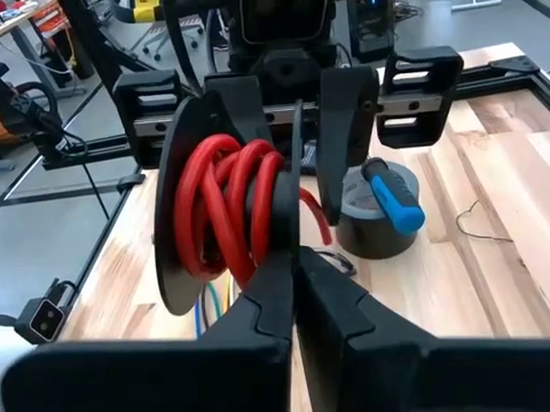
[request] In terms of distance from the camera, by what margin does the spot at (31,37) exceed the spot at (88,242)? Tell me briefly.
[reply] I'd say 5.0ft.
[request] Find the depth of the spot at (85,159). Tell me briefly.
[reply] The spot at (85,159) sits about 2.7ft away.
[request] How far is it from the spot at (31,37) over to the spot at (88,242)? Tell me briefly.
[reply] roughly 9.0ft
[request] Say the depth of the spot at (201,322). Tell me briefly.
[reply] The depth is 1.5ft.
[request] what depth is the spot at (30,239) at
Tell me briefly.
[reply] Estimated at 6.6ft.
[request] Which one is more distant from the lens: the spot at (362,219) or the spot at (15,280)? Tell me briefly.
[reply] The spot at (15,280) is the farther one.
